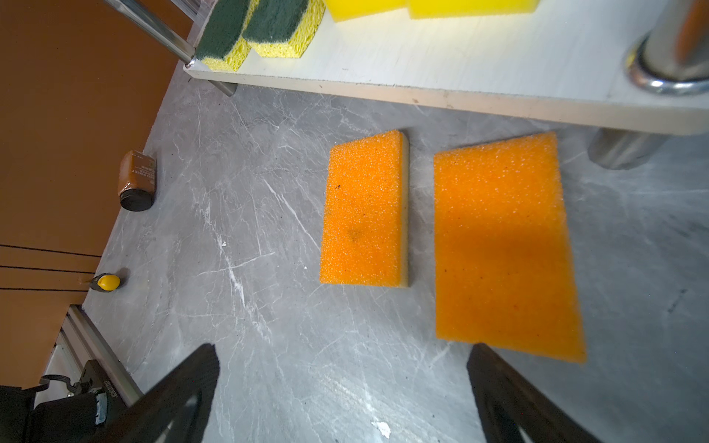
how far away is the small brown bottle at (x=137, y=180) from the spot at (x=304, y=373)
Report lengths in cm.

44.3

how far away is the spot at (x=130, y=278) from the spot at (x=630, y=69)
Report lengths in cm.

59.8

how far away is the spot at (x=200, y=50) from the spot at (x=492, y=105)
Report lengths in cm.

30.8

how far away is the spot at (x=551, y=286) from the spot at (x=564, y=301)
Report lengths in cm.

0.8

